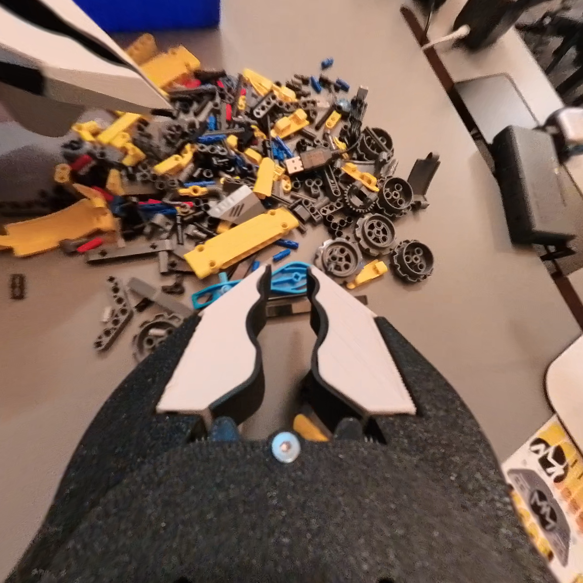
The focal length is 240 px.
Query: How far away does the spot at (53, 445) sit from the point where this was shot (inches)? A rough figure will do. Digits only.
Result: 6
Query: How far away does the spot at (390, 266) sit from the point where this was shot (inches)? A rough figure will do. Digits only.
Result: 9
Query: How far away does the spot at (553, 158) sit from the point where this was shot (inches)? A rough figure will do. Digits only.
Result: 10
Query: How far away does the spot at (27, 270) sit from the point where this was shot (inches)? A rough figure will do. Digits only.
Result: 6
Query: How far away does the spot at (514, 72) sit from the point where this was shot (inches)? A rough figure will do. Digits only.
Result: 13
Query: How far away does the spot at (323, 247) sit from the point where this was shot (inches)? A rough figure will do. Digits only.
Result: 8
